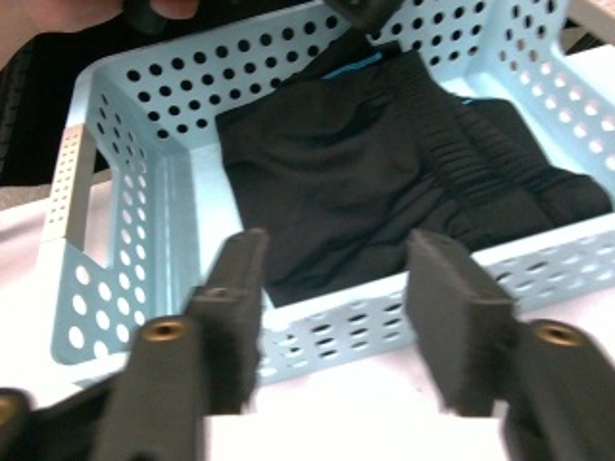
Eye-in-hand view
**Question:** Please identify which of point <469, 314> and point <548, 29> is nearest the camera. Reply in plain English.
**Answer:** The closer one is point <469, 314>.

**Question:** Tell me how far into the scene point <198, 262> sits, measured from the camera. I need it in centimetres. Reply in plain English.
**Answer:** Roughly 26.0cm.

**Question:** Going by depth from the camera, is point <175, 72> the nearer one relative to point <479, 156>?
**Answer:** No

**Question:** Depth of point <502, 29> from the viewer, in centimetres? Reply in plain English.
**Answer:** Its depth is about 29.5cm.

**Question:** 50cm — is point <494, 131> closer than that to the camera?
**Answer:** Yes

